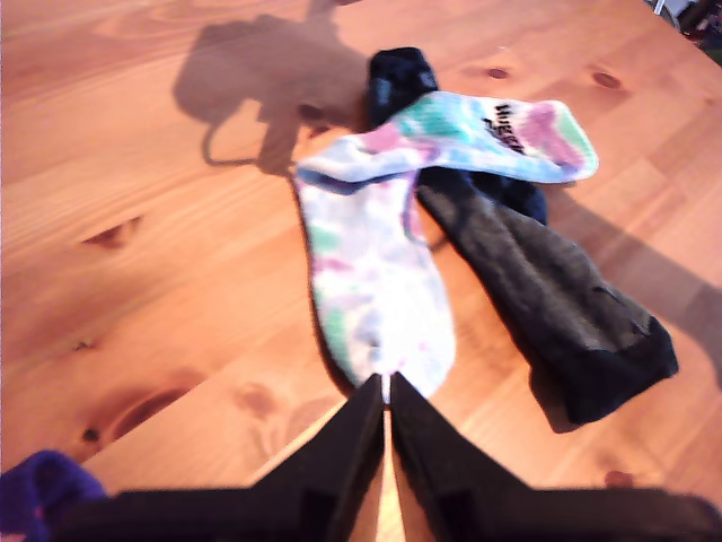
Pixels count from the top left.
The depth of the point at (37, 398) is 8.5 inches.
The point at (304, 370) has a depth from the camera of 9.9 inches.
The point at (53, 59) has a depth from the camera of 11.9 inches.
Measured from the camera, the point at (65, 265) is 9.7 inches away.
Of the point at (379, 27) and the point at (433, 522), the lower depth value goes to the point at (433, 522).
